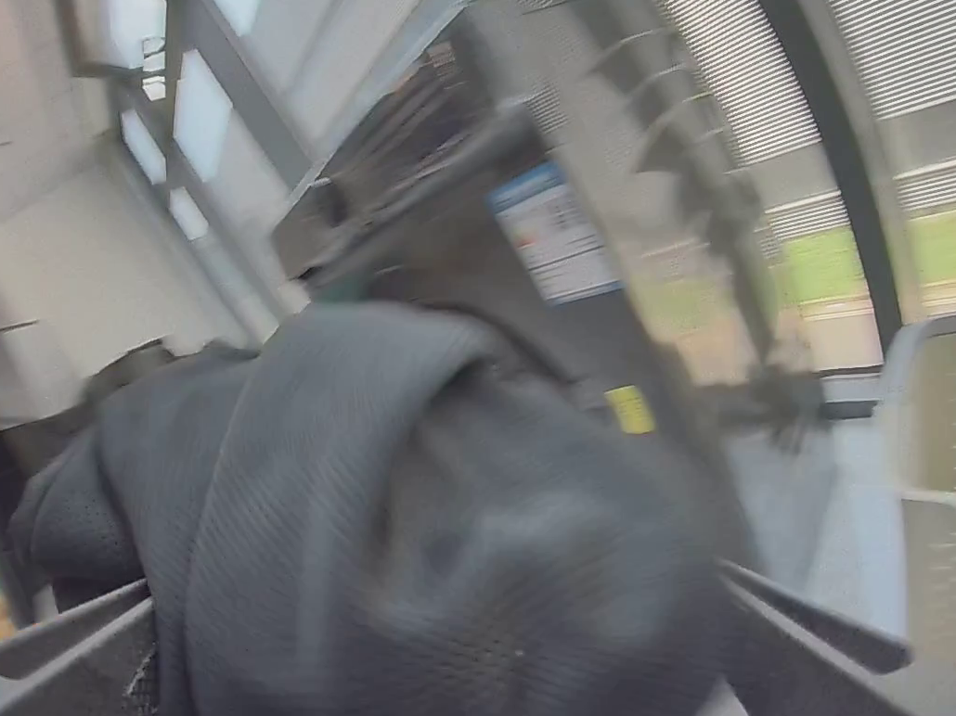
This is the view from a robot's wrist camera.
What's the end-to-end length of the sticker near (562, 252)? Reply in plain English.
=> The real-world length of the sticker near (562, 252) comes to approximately 10.7 centimetres.
